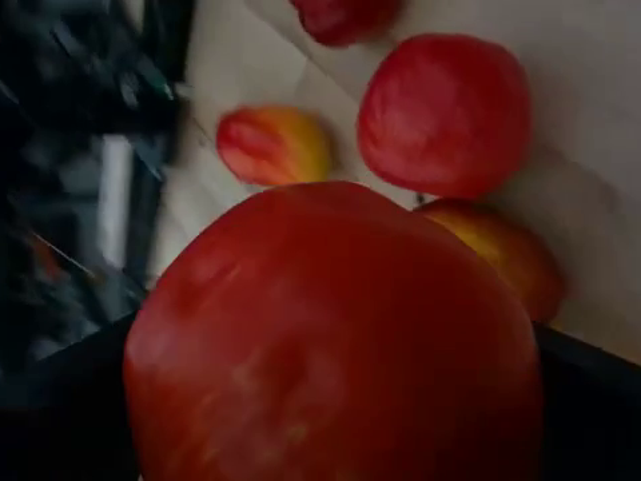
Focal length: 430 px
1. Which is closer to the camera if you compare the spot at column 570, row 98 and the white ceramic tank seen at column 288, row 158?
I can't see the white ceramic tank here.
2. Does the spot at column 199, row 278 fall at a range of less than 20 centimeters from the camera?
Yep
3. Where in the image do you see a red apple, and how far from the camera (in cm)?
column 333, row 340, 6.0 centimeters
